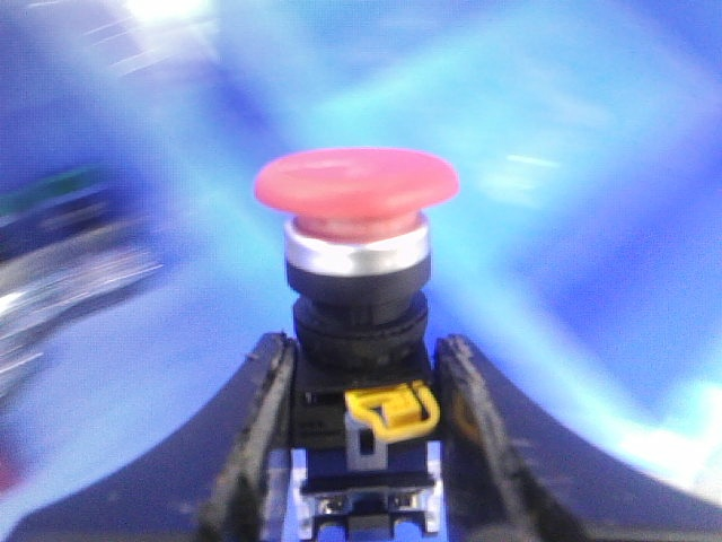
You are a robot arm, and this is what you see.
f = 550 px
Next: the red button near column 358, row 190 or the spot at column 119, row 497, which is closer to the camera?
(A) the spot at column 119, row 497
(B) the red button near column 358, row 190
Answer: A
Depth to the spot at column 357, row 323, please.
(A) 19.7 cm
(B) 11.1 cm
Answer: B
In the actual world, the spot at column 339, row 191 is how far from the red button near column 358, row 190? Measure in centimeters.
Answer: 0.4 cm.
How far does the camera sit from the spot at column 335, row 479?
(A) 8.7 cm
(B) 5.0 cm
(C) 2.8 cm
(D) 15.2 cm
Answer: A
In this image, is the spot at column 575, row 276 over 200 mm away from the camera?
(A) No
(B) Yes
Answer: B
